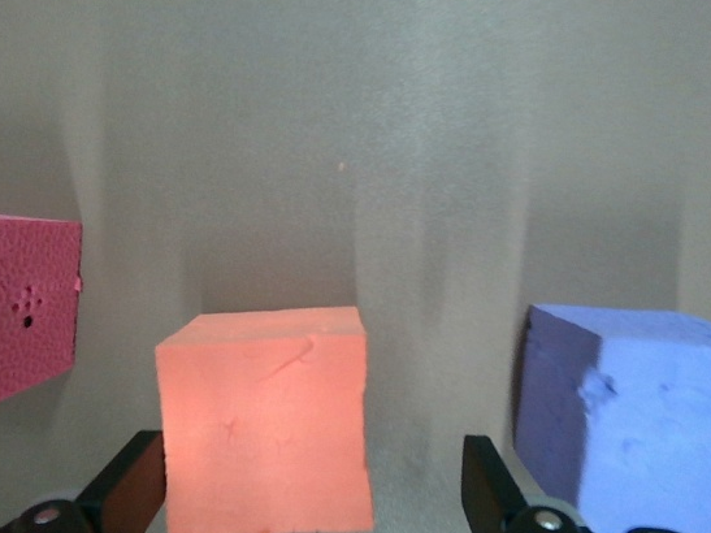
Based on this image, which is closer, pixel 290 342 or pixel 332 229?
pixel 290 342

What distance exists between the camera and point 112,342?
0.202 m

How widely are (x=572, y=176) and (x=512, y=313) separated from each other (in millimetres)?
58

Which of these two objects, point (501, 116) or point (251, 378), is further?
point (501, 116)

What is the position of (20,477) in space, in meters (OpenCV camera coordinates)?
(-0.142, 0.089, 0.206)

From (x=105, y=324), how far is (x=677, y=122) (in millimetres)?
238

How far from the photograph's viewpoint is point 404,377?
0.663ft

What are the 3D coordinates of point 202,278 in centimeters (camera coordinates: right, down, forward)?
(-6.1, 0.5, 20.0)

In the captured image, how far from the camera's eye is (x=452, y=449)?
203mm

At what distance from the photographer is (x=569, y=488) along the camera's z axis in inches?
6.02

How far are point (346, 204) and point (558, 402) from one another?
10.4cm

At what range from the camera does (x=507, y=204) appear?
0.648ft

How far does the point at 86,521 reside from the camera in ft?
0.346

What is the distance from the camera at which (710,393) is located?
14.6 centimetres

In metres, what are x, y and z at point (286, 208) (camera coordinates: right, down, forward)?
(-0.027, -0.023, 0.198)

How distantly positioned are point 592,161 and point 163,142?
167mm

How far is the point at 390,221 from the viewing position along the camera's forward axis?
19.8 centimetres

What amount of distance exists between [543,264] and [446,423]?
74 mm

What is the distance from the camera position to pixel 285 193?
0.198 meters

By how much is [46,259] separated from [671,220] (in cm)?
23.6

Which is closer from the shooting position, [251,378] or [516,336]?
[251,378]
